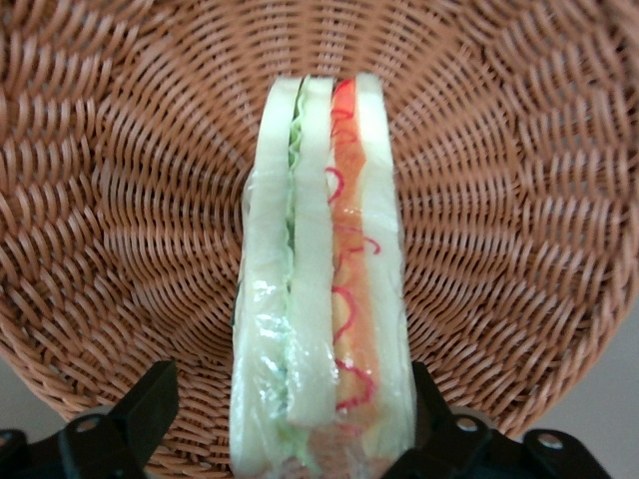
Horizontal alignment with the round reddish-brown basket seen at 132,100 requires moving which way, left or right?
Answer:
left
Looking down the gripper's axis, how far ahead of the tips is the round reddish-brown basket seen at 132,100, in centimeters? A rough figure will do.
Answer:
approx. 4 centimeters
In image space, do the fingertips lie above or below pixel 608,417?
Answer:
above
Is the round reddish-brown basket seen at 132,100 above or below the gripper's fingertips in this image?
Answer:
above
